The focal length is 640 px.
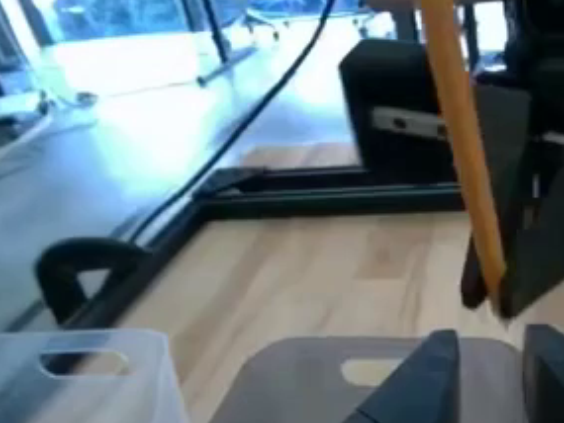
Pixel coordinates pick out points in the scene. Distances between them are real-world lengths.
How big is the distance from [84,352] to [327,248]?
0.240 m

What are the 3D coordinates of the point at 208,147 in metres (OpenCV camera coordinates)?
(-0.336, -0.310, 3.310)

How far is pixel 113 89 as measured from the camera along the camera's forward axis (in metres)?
4.437

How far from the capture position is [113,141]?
3.706 m

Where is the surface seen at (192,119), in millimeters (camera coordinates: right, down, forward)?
(-464, -502, 3761)

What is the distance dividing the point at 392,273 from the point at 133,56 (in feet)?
14.509

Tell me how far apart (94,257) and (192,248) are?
0.091 metres

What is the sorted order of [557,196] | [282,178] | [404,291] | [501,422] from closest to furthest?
[557,196] < [501,422] < [404,291] < [282,178]

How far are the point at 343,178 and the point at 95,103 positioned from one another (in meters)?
3.916

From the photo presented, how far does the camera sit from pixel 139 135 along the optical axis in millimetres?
3712

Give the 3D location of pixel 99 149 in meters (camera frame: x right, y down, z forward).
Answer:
(-0.916, -0.318, 3.652)

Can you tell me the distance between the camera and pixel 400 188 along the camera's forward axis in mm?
600

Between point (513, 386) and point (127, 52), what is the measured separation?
470.3 cm

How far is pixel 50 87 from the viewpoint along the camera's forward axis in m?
4.431

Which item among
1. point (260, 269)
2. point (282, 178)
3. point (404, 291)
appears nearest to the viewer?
point (404, 291)

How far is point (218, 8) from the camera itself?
4.453 m

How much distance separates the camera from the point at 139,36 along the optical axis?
15.434 feet

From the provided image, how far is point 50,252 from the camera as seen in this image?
584 millimetres

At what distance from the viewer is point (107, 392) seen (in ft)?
1.434

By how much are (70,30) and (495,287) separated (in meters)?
4.971

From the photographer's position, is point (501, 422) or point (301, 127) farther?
point (301, 127)

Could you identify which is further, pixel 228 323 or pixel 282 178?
pixel 282 178

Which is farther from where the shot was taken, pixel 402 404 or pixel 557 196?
pixel 557 196
